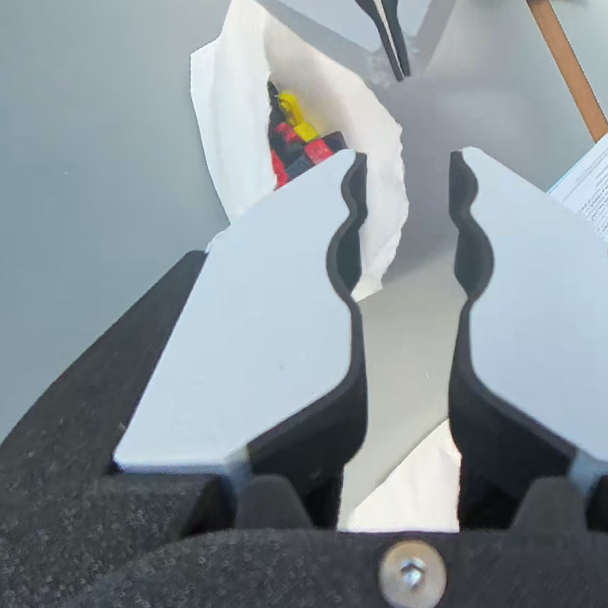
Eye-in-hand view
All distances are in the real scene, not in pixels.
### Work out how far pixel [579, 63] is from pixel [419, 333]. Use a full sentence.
The segment joining pixel [579, 63] and pixel [419, 333] has a length of 21.4 cm.

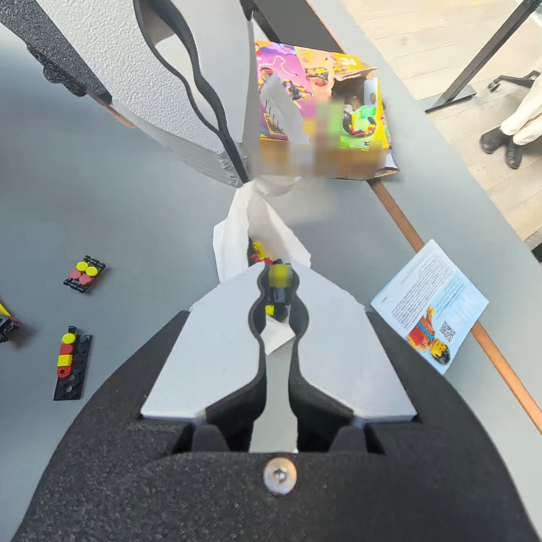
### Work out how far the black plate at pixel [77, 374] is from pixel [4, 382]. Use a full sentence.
The segment joining the black plate at pixel [77, 374] and pixel [4, 382] has a length of 4.7 cm.

